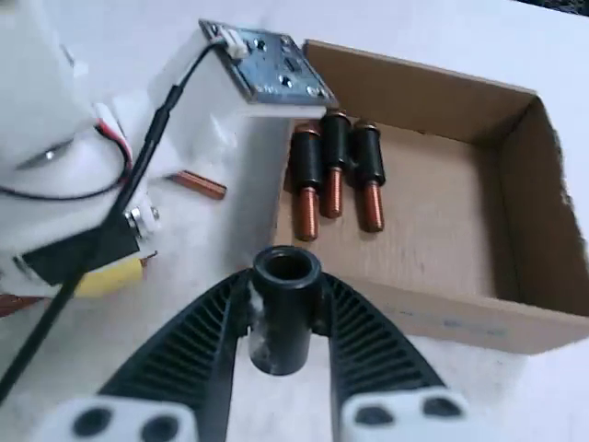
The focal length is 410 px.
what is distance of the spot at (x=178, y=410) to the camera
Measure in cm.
Its depth is about 7.5 cm.

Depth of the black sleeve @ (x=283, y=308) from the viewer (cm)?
Estimated at 11.6 cm.

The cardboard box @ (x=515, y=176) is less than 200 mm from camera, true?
no

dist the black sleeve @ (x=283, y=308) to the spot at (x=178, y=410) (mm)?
It's about 46 mm.

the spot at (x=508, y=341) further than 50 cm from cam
no

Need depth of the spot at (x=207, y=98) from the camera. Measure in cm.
It's about 14.2 cm away.

